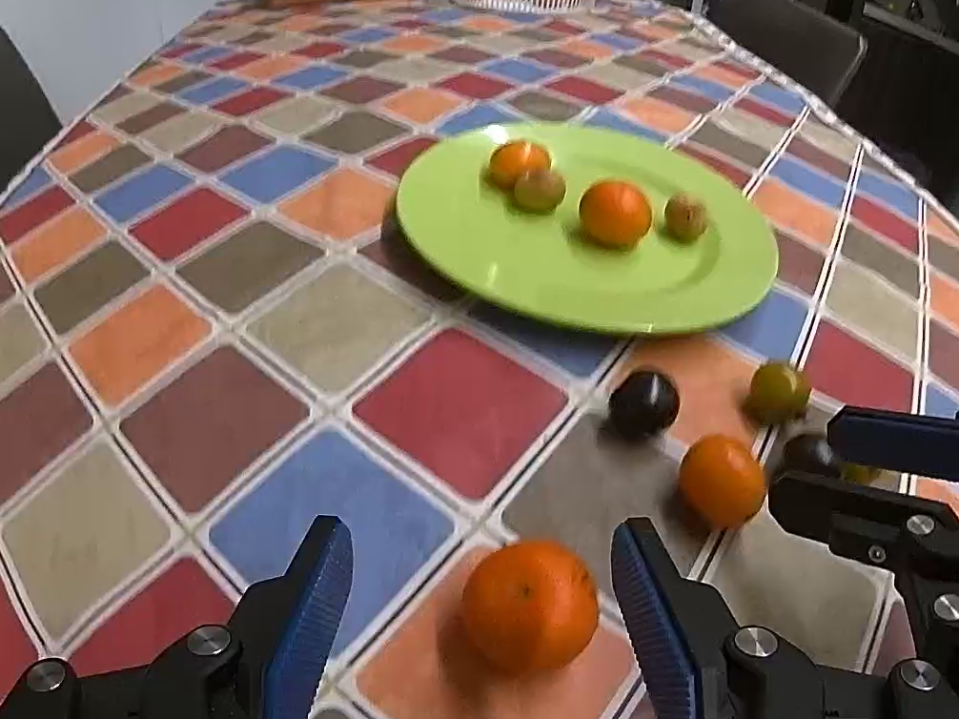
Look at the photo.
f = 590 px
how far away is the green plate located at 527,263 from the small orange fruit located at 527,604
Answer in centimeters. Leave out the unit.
19.0

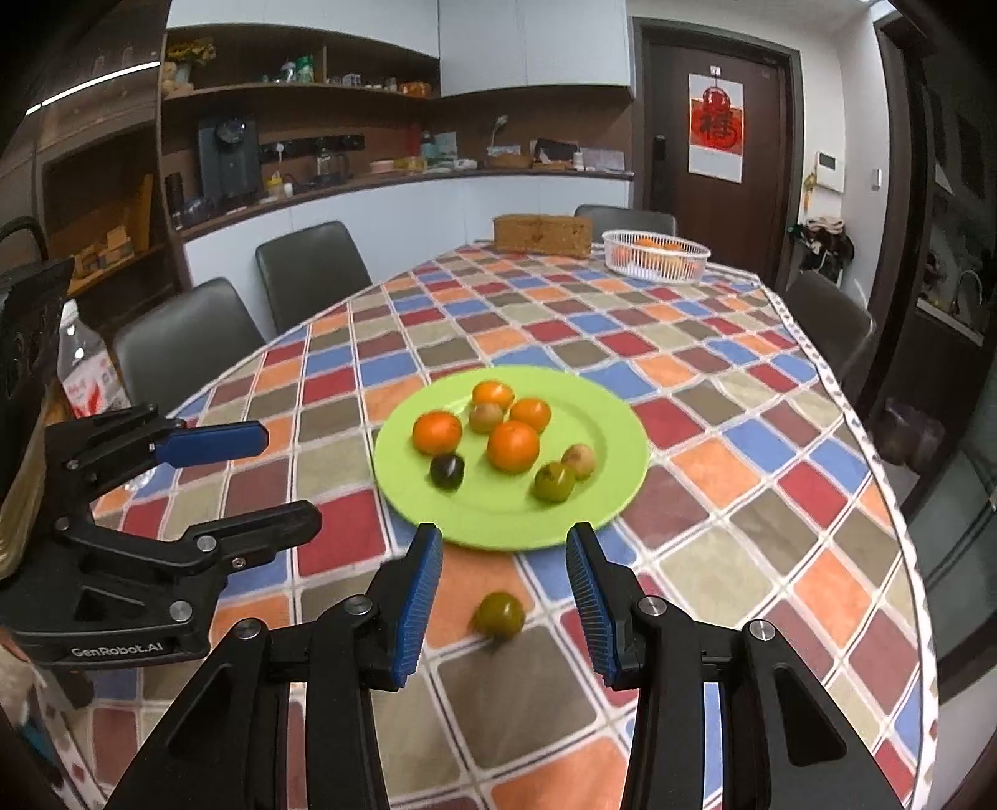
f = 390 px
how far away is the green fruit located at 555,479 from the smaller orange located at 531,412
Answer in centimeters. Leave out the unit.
8.0

